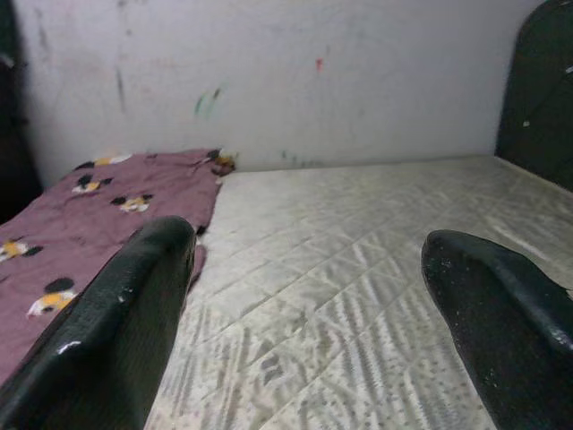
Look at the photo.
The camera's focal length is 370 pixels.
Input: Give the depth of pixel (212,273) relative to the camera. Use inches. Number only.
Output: 31.4
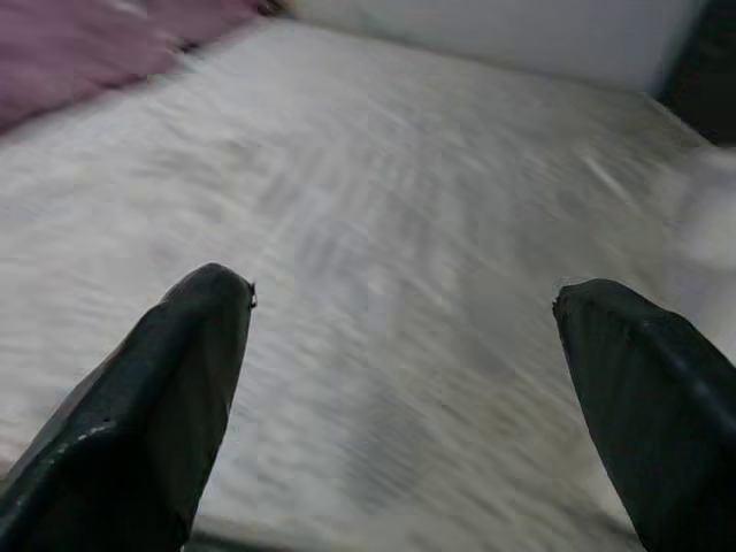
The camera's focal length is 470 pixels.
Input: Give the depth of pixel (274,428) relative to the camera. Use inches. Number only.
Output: 11.8
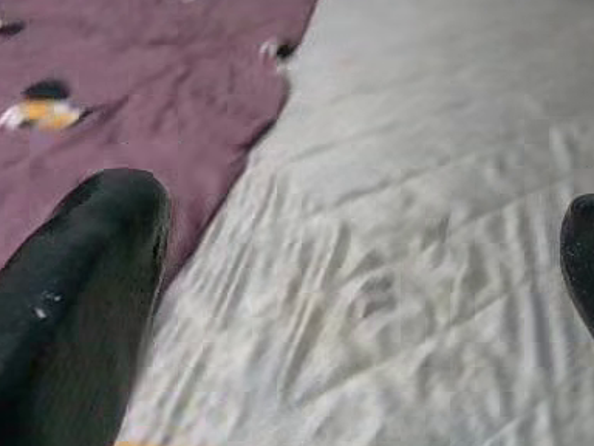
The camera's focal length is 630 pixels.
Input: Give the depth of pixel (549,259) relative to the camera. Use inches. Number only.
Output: 24.3
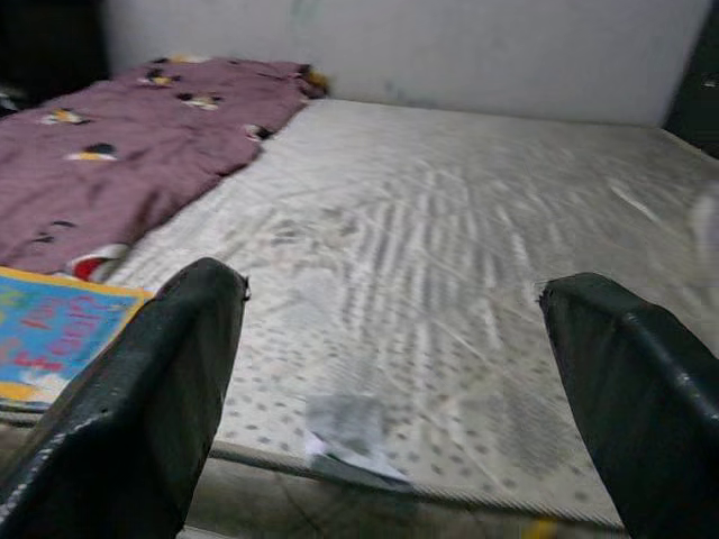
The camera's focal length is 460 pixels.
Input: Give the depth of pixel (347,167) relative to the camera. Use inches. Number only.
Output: 36.1
